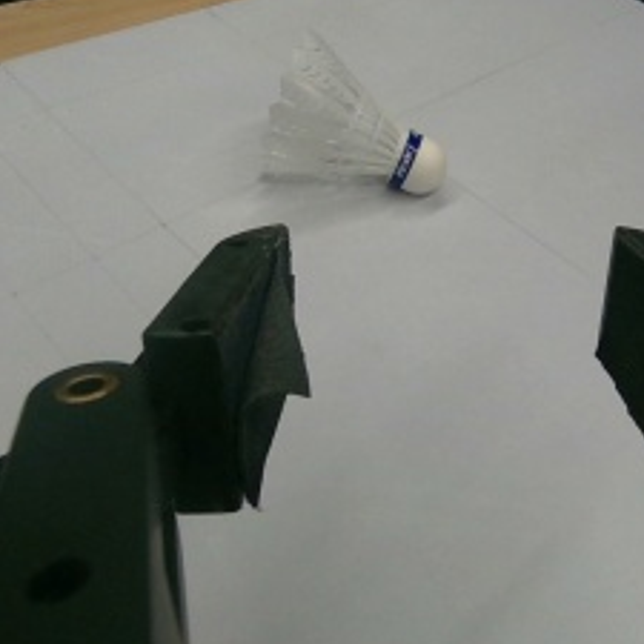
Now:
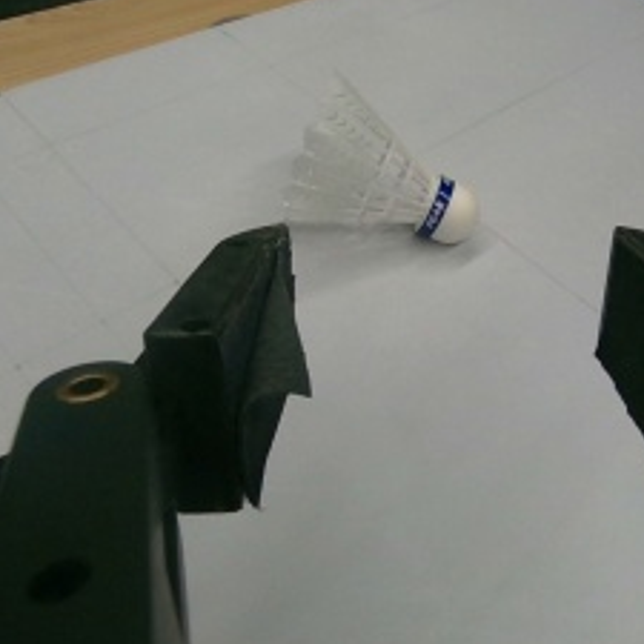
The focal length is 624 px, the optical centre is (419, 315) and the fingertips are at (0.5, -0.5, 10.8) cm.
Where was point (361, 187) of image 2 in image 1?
[336, 140]
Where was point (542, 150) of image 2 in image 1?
[510, 116]
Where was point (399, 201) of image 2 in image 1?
[371, 154]
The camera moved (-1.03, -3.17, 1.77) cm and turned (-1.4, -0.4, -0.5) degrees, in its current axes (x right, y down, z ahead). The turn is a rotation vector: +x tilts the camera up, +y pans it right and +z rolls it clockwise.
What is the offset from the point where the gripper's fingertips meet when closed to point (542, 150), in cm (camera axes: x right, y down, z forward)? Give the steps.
In image 1: (510, 116)
Lens distortion: small
With the camera's turn undone = (510, 116) rotated by (1.4, 0.4, 0.5) degrees = (517, 100)
Disparity in y = 100 - 150 = -50 px
Pixels from centre = 100 - 315 = -215 px
Depth = (focal length · move down - pixels from centre · move ahead) / disparity = (624 · (-3.17) - (-215) · 1.77) / (-50) = (-1978.08 - (-380.55)) / (-50) = -1597.53 / (-50) = 32.0 cm
Right of the camera = (x - centre x) · depth / focal length = (542 - 419) · 32.0 / 624 = 6.3 cm
Down from the camera = (y - centre y) · depth / focal length = (150 - 315) · 32.0 / 624 = -8.5 cm
Offset = (right, down, depth) - fingertips = (6.3, -8.5, 32.0) - (0.5, -0.5, 10.8) = (5.8, -8.0, 21.2) cm
Is that point where the fingertips would close? no
